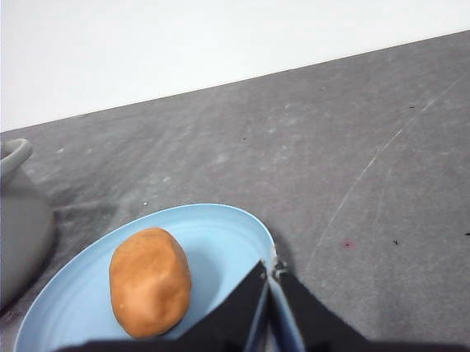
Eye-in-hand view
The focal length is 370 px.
The orange-brown potato measures 5.2 cm across.
Along the camera's viewing axis, the plate is 33.9 cm out.
A string stretched from the plate at pixel (223, 238) to the orange-brown potato at pixel (149, 268) would measure 9.9 cm.
